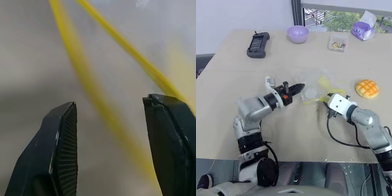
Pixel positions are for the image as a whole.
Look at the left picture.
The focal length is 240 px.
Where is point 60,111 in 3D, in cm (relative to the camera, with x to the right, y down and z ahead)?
(-1.4, 0.5, 9.0)

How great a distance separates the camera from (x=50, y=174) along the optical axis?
61 mm

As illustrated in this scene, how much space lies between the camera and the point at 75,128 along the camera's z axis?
0.10 metres

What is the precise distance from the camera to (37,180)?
6.1 cm

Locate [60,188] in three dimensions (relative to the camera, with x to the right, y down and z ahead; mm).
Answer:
(-10, 25, 65)

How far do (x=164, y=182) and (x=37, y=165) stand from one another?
39 millimetres

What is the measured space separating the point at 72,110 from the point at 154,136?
32 mm

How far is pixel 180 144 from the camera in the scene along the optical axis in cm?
6.5

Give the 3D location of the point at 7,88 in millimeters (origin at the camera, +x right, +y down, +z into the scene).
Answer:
(-41, -4, 105)

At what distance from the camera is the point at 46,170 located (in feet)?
0.20

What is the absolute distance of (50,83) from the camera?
0.378 feet

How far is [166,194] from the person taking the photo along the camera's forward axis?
2.91 inches

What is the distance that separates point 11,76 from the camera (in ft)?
0.36

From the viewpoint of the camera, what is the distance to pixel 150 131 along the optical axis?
3.40 inches
